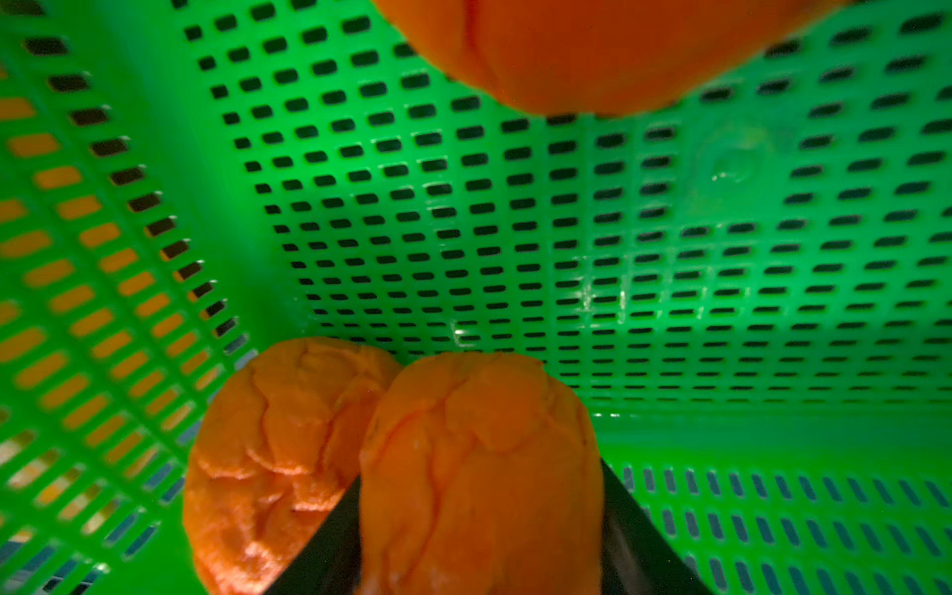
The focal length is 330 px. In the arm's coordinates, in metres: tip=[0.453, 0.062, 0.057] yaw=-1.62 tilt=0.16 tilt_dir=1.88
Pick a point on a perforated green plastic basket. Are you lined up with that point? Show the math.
Perforated green plastic basket: at (259, 184)
Going straight down, the gripper lands at: (494, 361)
Offset right in the image ≈ -0.078 m
Offset up in the image ≈ 0.062 m
Image right, in the arm's axes = (cos(yaw), sin(yaw)) = (cos(-1.62), sin(-1.62)) = (-0.049, -0.999)
Image up, in the arm's axes = (-sin(yaw), cos(yaw)) = (0.999, -0.049)
Move = offset right · image right + offset up · image up = -0.078 · (-0.049, -0.999) + 0.062 · (0.999, -0.049) = (0.066, 0.075) m
Goal = tip + move = (0.453, 0.062) + (0.066, 0.075) = (0.519, 0.137) m
Length of the move = √(0.066² + 0.075²) = 0.100 m
Lined up (within 0.02 m)? 0.100 ≥ 0.02, so no
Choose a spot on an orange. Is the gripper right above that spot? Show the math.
Orange: at (484, 492)
Going straight down, the gripper lands at: (494, 361)
Offset right in the image ≈ 0.005 m, ignoring height (the point only appears left of the landing spot because of the viewpoint)
Offset up in the image ≈ 0.029 m, ignoring height (the point only appears below the landing spot because of the viewpoint)
Image right, in the arm's axes = (cos(yaw), sin(yaw)) = (cos(-1.62), sin(-1.62)) = (-0.049, -0.999)
Image up, in the arm's axes = (-sin(yaw), cos(yaw)) = (0.999, -0.049)
Move = offset right · image right + offset up · image up = 0.005 · (-0.049, -0.999) + 0.029 · (0.999, -0.049) = (0.029, -0.006) m
Goal = tip + move = (0.453, 0.062) + (0.029, -0.006) = (0.482, 0.056) m
Length of the move = √(0.029² + (-0.006)²) = 0.030 m
Lined up (within 0.02 m)? 0.030 ≥ 0.02, so no
